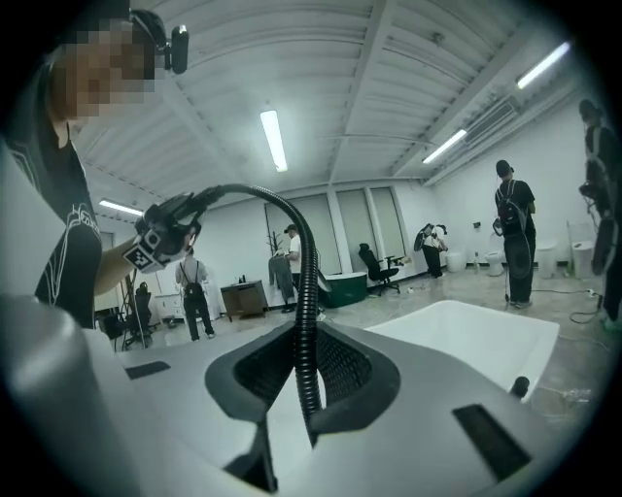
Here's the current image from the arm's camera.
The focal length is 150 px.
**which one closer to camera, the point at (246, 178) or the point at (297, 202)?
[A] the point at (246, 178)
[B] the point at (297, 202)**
A

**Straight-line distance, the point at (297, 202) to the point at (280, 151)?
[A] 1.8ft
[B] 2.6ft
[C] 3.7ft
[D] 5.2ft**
D

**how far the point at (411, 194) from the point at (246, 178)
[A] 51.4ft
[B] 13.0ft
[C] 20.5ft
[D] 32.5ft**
B

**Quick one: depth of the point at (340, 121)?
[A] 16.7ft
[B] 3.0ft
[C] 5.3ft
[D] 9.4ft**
C

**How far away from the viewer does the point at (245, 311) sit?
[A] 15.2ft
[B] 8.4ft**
B

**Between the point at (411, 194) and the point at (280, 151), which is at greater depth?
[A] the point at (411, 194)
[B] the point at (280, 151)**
A

